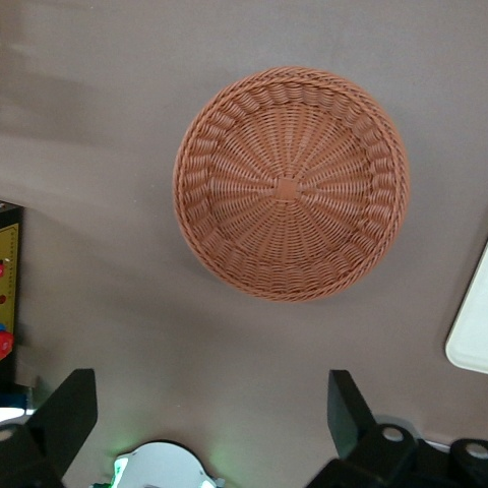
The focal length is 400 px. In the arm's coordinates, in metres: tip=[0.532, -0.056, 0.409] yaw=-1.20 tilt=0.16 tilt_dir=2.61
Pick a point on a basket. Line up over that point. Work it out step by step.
Basket: at (293, 168)
Going straight down, the gripper lands at: (271, 211)
Gap right in the picture ≈ 0.029 m
Gap up in the picture ≈ 0.058 m
Picture right, in the arm's axes = (cos(yaw), sin(yaw)) = (cos(-1.20), sin(-1.20)) = (0.362, -0.932)
Picture up, in the arm's axes = (-sin(yaw), cos(yaw)) = (0.932, 0.362)
Move = gap right · picture right + gap up · picture up = 0.029 · (0.362, -0.932) + 0.058 · (0.932, 0.362) = (0.065, -0.006) m
Goal = tip + move = (0.532, -0.056) + (0.065, -0.006) = (0.597, -0.062) m
Length of the move = √(0.065² + (-0.006)²) = 0.065 m
Lined up before moving (within 0.02 m)? 0.065 ≥ 0.02, so no
